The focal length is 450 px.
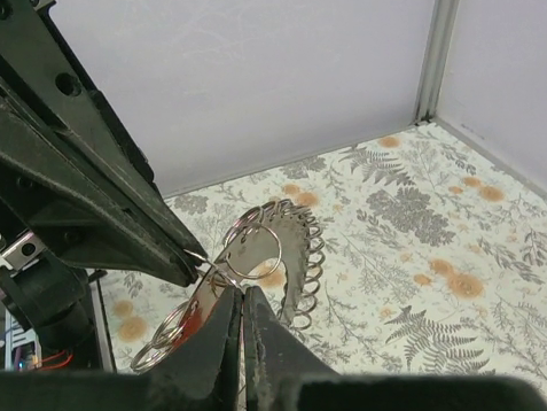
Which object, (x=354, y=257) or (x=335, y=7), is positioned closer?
(x=354, y=257)

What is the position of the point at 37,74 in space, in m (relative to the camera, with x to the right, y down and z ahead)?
(-0.083, -0.046, 0.155)

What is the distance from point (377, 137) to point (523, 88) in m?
0.257

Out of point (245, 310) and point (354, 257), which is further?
point (354, 257)

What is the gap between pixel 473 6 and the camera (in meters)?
0.817

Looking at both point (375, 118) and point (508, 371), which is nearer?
point (508, 371)

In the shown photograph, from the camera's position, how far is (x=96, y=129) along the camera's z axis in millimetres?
157

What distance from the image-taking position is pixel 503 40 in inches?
30.67

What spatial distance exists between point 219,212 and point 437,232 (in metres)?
0.342

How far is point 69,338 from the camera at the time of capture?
0.517 m

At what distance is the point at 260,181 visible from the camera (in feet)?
2.638

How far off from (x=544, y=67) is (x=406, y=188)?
0.270 meters

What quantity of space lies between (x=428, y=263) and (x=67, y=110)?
0.581 metres

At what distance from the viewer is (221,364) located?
0.081 metres

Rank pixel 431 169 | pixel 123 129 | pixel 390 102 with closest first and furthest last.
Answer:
pixel 123 129 < pixel 431 169 < pixel 390 102

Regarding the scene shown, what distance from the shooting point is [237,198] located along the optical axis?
772 mm

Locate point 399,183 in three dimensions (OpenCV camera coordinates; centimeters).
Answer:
(21.6, -3.7, 78.9)

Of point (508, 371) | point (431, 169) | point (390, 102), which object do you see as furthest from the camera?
point (390, 102)

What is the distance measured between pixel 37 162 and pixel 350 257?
55.2cm

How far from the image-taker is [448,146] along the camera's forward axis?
0.868 meters

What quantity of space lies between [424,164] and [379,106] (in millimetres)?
183

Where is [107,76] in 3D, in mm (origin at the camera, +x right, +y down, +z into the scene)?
(-257, -199, 693)

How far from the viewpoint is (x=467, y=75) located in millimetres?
874
